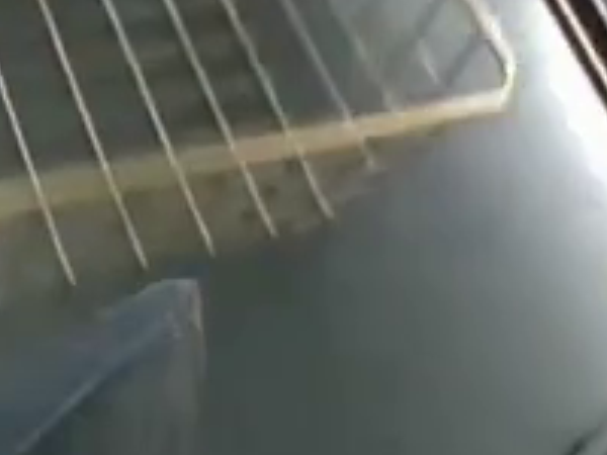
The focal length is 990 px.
Operator: What's the z-distance of the surface at (241, 407) from the camera? No need to be exact. Spell it out.
Robot: Thirty-nine centimetres.
Operator: How far does the camera sit from the surface at (305, 304)? No need to be exact. Spell it out.
Robot: Forty-two centimetres.
Operator: Distance between the surface at (241, 407) and the surface at (505, 250) please
No need to be exact. Spell it out.
Robot: Fifteen centimetres.
Operator: Estimate depth: the surface at (505, 250). No need to be exact. Spell it out.
Robot: Forty-six centimetres.
